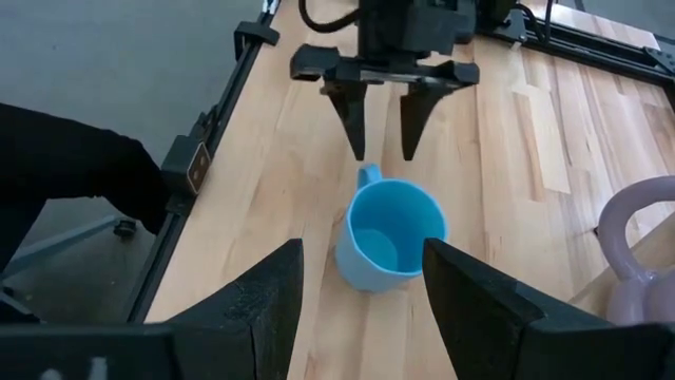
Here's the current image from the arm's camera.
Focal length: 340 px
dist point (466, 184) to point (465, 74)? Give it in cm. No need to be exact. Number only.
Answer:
16
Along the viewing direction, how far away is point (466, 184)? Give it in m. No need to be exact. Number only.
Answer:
0.44
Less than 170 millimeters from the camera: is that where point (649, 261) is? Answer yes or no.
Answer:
No.
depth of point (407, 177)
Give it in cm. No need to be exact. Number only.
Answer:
43
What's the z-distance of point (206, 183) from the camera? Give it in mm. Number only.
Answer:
372
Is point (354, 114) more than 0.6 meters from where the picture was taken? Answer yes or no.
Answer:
No.
